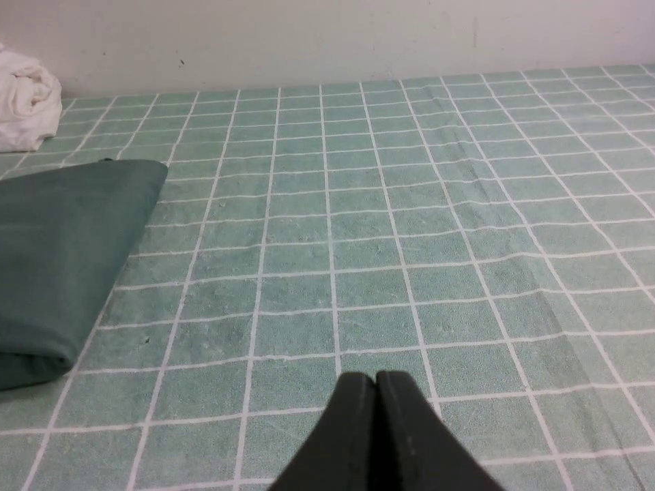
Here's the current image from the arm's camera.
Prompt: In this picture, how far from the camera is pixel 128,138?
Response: Depth: 62.7 centimetres.

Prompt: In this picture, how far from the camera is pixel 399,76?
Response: Depth: 73.3 centimetres.

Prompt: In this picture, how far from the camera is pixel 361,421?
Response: Depth: 9.3 centimetres.

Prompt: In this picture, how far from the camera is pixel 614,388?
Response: Depth: 30.7 centimetres.

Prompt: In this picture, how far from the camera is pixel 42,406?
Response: Depth: 32.5 centimetres.

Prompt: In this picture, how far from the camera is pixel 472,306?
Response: Depth: 36.8 centimetres.

